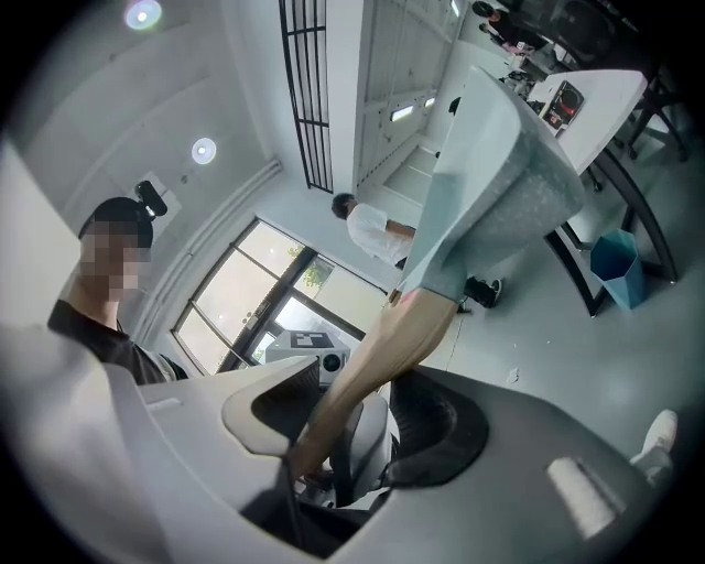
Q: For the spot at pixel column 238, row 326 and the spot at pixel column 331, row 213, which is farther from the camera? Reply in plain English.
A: The spot at pixel column 331, row 213, it's more distant.
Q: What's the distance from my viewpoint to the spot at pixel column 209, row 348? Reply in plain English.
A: 2.53 m.
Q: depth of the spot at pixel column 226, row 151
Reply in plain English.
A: It's about 2.25 m away.
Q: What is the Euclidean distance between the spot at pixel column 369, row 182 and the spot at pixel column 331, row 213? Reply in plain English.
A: Just about 1.31 m.
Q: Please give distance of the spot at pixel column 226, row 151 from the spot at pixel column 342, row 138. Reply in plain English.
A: I get 2.33 m.
